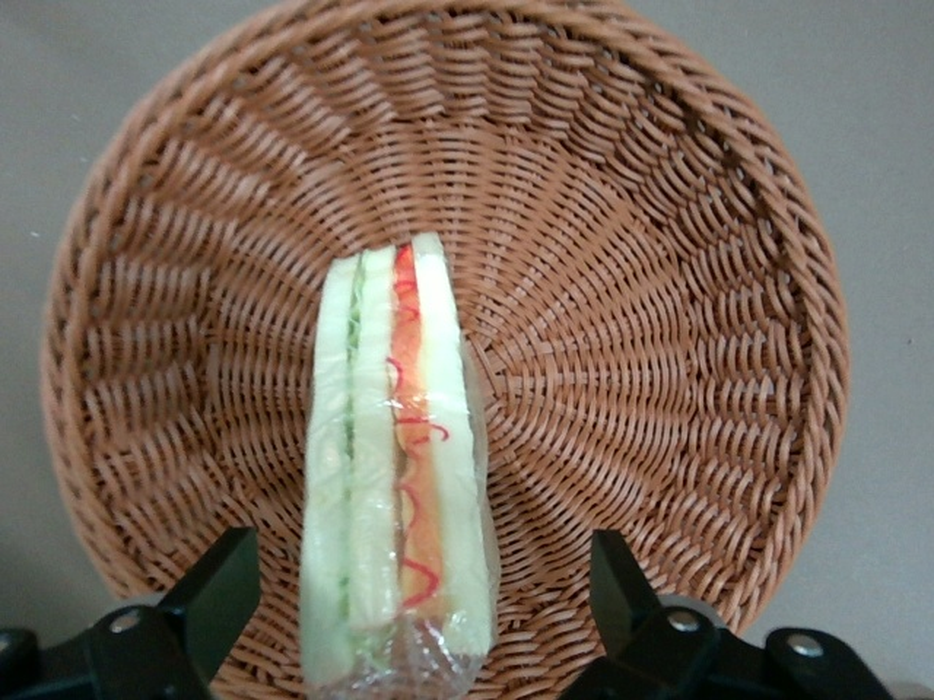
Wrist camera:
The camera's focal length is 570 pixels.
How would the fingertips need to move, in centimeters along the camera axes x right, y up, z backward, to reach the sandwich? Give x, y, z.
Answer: -1.0, 2.2, 0.6
